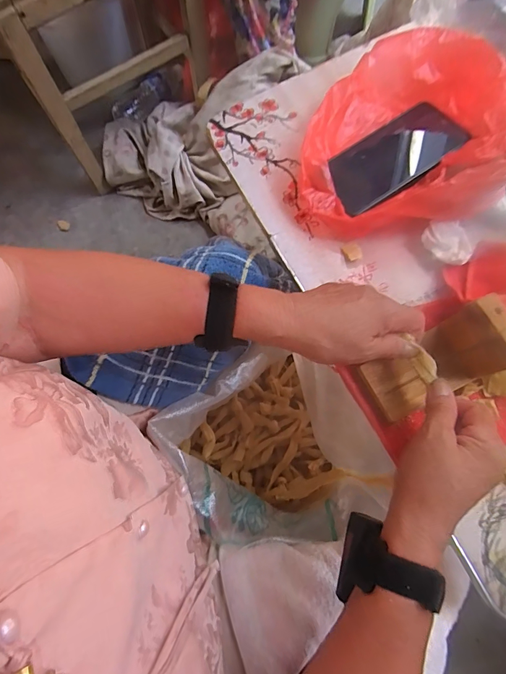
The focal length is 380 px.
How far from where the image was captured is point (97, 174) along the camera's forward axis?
3.180 feet

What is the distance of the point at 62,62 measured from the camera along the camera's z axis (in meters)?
1.099

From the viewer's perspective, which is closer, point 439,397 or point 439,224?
point 439,397

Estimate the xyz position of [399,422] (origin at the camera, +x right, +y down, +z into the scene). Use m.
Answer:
(0.137, 0.082, 0.348)

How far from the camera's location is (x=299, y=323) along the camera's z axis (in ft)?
0.946

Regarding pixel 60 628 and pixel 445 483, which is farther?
pixel 445 483

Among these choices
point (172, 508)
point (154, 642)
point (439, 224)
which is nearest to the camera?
point (154, 642)

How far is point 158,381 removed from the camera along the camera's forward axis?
41.6 centimetres

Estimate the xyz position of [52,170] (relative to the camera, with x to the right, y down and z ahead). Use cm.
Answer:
(-53.4, -43.8, 103.2)

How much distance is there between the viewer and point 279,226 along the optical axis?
43.0cm

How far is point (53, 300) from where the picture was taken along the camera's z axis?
0.260 metres

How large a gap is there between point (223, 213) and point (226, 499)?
704mm

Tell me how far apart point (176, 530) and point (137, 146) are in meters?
0.974

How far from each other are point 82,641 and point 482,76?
584 millimetres

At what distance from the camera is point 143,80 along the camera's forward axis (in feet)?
3.511

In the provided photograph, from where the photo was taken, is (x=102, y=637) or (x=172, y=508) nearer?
(x=102, y=637)

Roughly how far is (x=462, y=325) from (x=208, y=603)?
0.299 meters

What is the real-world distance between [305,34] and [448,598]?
4.430 feet

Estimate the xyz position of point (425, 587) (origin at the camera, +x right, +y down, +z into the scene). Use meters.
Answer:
(0.111, 0.161, 0.230)

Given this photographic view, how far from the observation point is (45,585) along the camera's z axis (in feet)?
0.538

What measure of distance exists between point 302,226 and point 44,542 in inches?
14.64

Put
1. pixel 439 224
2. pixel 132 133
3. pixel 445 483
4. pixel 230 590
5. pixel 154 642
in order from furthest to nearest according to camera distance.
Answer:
pixel 132 133 → pixel 439 224 → pixel 230 590 → pixel 445 483 → pixel 154 642

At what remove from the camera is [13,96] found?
119.2 cm
